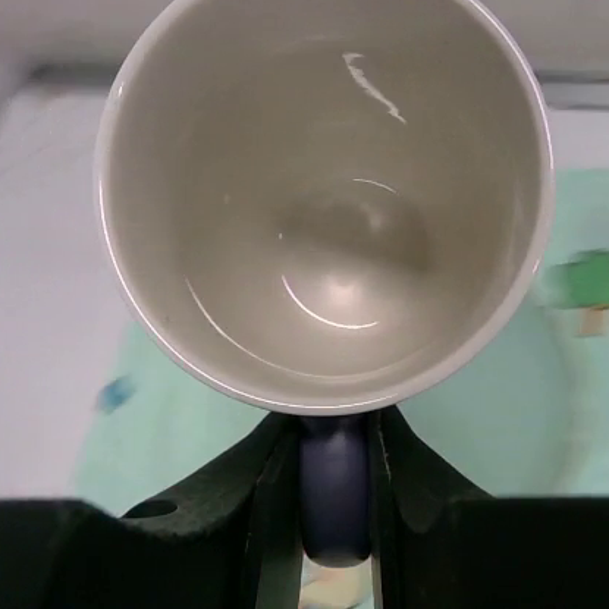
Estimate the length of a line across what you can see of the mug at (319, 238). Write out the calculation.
Physical size ≈ 8.0 cm
Edge pixels: (166, 350), (535, 81)
Apparent size = √((535 - 166)² + (350 - 81)²) = 457 px
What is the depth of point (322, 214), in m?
0.152
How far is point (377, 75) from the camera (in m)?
0.126
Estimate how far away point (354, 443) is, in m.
0.103
